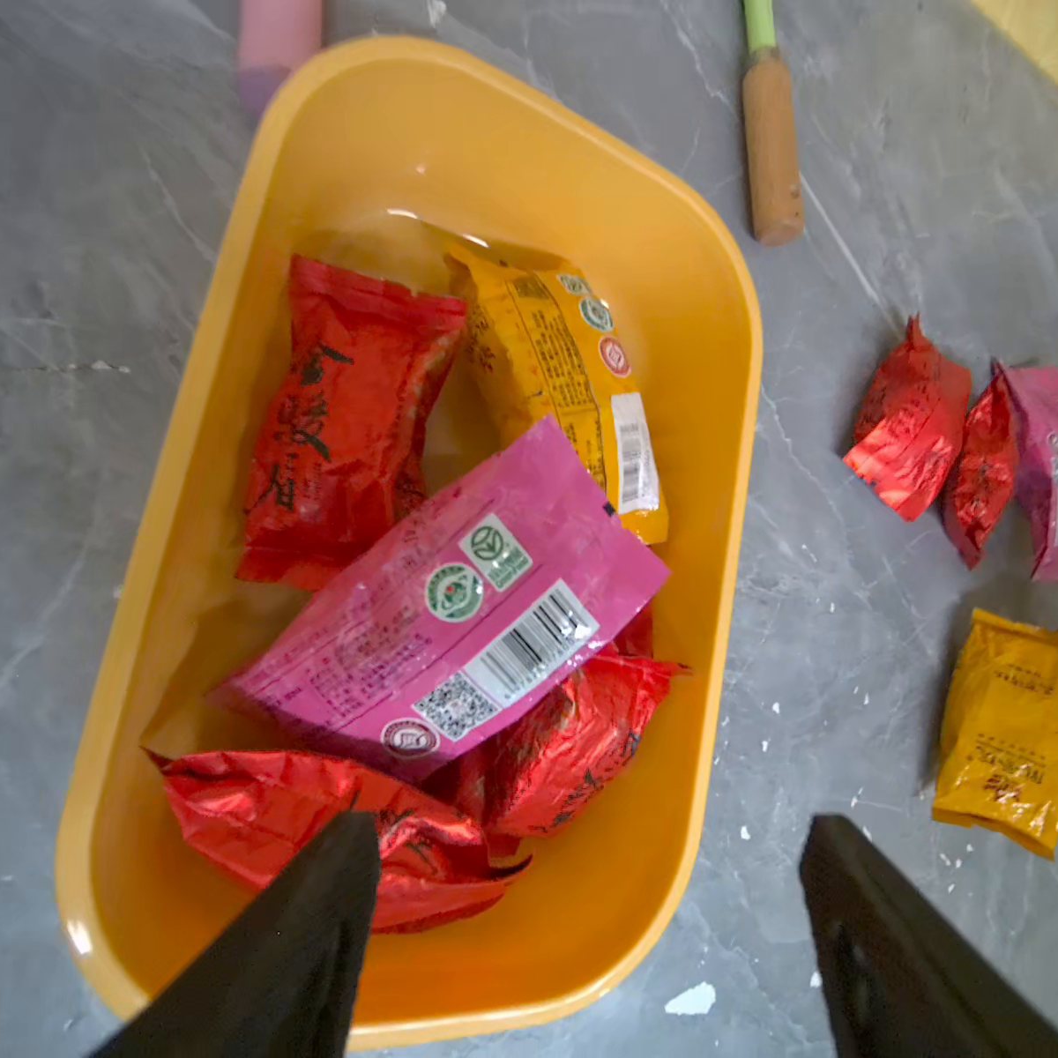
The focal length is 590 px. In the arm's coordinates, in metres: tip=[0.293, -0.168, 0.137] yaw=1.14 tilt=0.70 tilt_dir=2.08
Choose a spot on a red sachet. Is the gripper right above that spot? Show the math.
Red sachet: pixel (279, 807)
Spot straight below the gripper: (463, 736)
Error right in the picture ~ -0.043 m
Error up in the picture ~ -0.013 m
Picture right, in the arm's axes = (cos(yaw), sin(yaw)) = (cos(1.14), sin(1.14)) = (0.418, 0.909)
Picture up, in the arm's axes = (-sin(yaw), cos(yaw)) = (-0.909, 0.418)
Move = error right * picture right + error up * picture up = -0.043 * (0.418, 0.909) + (-0.013) * (-0.909, 0.418) = (-0.006, -0.045) m
Target = tip + move = (0.293, -0.168) + (-0.006, -0.045) = (0.287, -0.213) m
Distance to move = sqrt((-0.006)**2 + (-0.045)**2) = 0.045 m
Lined up (within 0.02 m)? 0.045 >= 0.02, so no
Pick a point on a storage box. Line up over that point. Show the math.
Storage box: pixel (369, 137)
Spot straight below the gripper: (463, 736)
Error right in the picture ~ -0.024 m
Error up in the picture ~ 0.165 m
Picture right, in the arm's axes = (cos(yaw), sin(yaw)) = (cos(1.14), sin(1.14)) = (0.418, 0.909)
Picture up, in the arm's axes = (-sin(yaw), cos(yaw)) = (-0.909, 0.418)
Move = error right * picture right + error up * picture up = -0.024 * (0.418, 0.909) + 0.165 * (-0.909, 0.418) = (-0.160, 0.047) m
Target = tip + move = (0.293, -0.168) + (-0.160, 0.047) = (0.133, -0.121) m
Distance to move = sqrt((-0.160)**2 + 0.047**2) = 0.167 m
Lined up before moving (within 0.02 m)? 0.167 >= 0.02, so no
